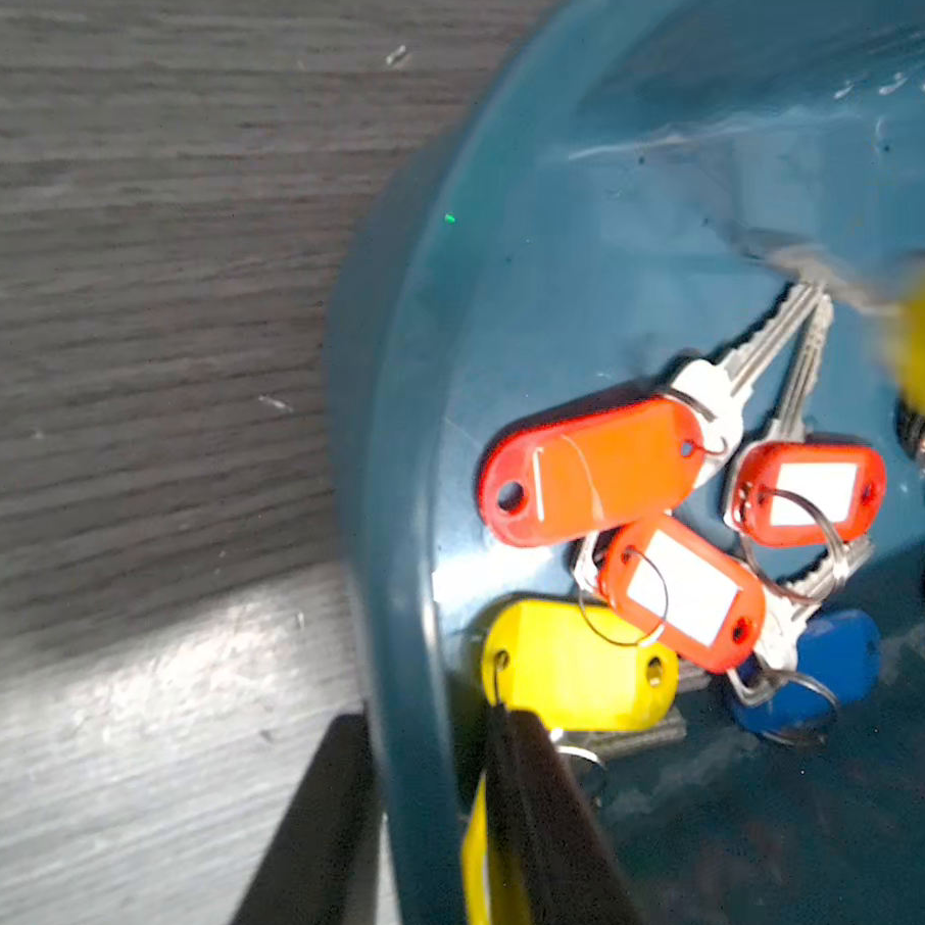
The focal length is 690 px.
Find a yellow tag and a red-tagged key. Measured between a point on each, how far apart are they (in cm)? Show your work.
Yellow tag: at (551, 668), depth ≈ 12.7 cm
Red-tagged key: at (592, 473), depth ≈ 12.4 cm
Gap in the image plane ≈ 3.5 cm
Depth gap = 12.7 - 12.4 = 0.3 cm
Total distance = √(gap in the image plane² + depth gap²) = √(3.5² + 0.3²) = 3.5 cm
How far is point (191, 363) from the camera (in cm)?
10.5
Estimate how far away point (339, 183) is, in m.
0.110
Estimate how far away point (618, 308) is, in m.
0.125
